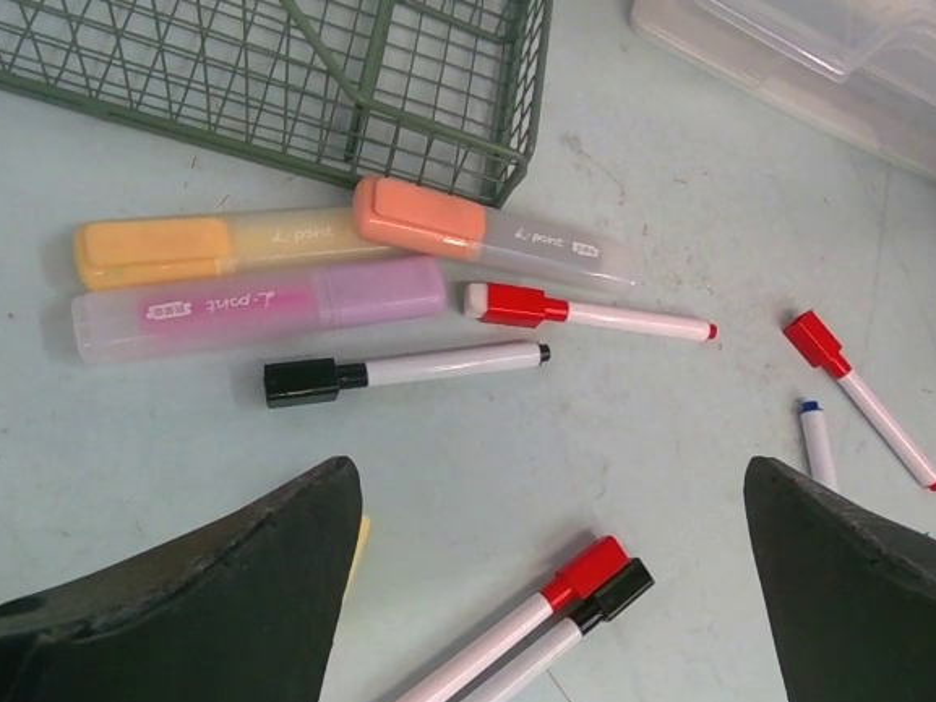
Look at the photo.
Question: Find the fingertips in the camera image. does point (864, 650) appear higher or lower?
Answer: lower

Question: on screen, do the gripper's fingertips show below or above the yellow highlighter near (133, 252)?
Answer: below

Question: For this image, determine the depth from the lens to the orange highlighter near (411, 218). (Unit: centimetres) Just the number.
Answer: 24.3

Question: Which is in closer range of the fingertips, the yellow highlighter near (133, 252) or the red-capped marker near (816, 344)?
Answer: yellow highlighter

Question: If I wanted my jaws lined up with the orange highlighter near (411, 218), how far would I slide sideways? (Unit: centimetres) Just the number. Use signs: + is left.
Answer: 4.8

